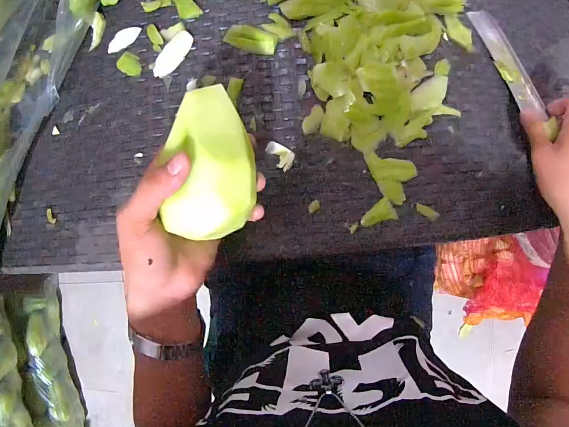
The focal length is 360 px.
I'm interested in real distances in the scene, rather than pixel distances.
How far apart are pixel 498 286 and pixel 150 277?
2.348 ft

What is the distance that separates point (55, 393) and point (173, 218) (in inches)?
42.89

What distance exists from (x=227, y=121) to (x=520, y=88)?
0.334 metres

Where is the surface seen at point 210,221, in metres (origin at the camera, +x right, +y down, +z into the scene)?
(-0.051, 0.005, 0.243)

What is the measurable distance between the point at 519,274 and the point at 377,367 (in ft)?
1.837

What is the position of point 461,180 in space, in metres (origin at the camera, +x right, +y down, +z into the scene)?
(0.188, -0.035, 0.349)

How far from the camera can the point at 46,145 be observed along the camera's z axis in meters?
0.360

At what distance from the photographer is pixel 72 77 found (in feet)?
1.184

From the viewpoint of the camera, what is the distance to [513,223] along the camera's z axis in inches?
13.79

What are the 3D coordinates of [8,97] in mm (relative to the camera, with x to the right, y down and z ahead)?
(-361, -155, 353)

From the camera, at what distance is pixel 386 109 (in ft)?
1.139

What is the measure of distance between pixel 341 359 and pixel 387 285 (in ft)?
0.323

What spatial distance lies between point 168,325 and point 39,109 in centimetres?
31.5

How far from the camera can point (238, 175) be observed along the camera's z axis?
0.238 metres

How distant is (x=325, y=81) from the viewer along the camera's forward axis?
349 millimetres

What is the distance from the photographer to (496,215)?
349 mm

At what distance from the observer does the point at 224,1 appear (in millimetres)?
365

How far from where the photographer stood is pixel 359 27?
13.27 inches
